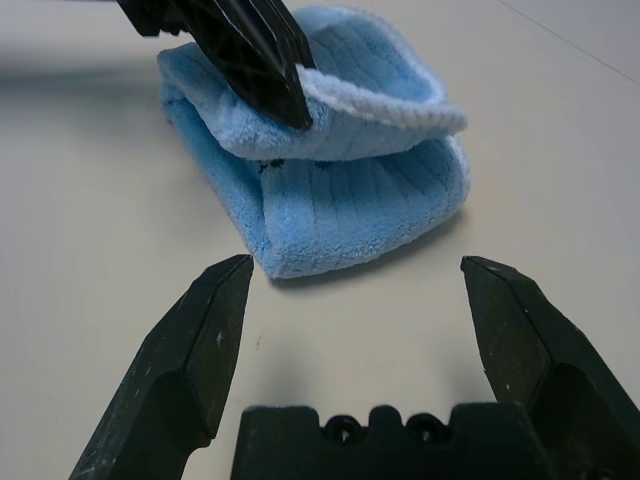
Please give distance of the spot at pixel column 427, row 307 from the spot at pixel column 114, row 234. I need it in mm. 153
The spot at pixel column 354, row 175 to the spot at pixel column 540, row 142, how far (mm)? 173
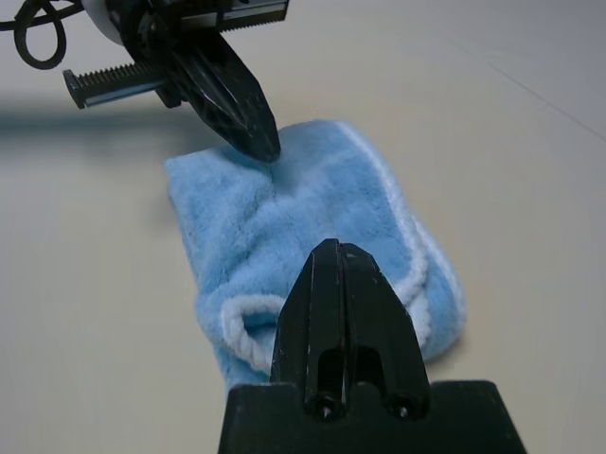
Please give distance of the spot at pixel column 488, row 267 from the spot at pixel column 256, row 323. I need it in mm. 156
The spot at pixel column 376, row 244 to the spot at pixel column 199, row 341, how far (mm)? 100
